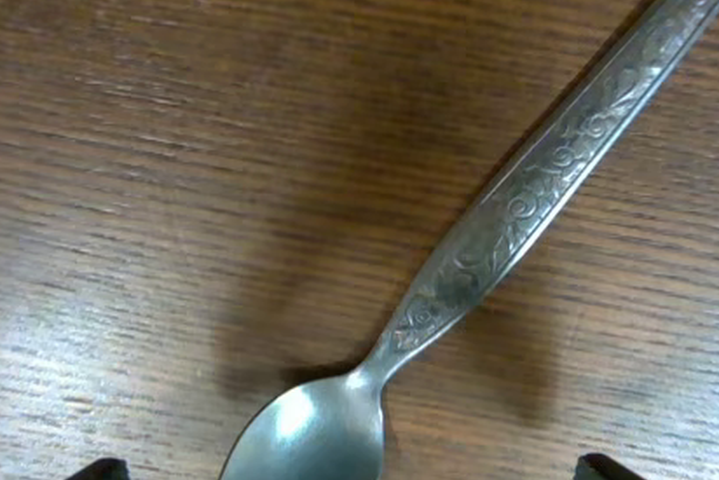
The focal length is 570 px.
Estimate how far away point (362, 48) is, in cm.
8.4
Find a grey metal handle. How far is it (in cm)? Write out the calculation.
Pixel: (491, 238)
Endpoints: (523, 144), (576, 188)
Span in pixels = sqrt((576 - 523)**2 + (188 - 144)**2) = 69 px
True span ~ 1.1 cm
Distance = focal length * true span / span in pixels = 570 * 1.1 / 69 = 9.1 cm
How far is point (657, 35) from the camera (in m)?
0.079
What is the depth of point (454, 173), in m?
0.089
